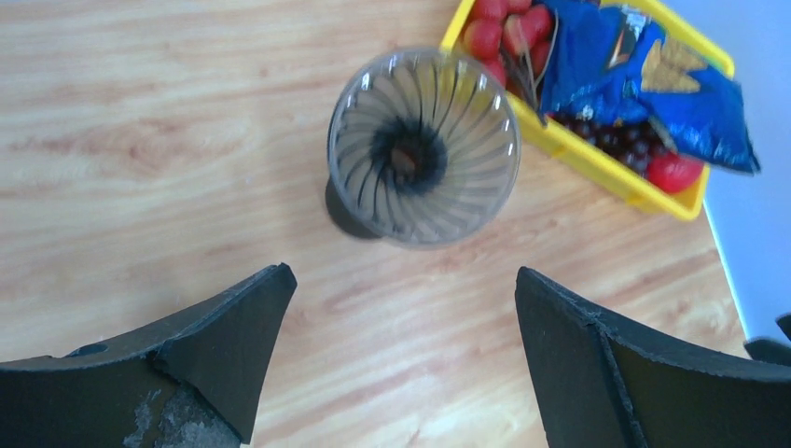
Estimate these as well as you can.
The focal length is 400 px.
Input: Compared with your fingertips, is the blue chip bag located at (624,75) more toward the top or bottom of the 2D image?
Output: Top.
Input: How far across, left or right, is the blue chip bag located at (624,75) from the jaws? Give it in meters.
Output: right: 0.223
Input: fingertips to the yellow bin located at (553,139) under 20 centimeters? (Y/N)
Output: N.
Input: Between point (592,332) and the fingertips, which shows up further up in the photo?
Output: The fingertips.
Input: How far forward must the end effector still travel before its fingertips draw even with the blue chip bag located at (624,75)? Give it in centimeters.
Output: 29.2
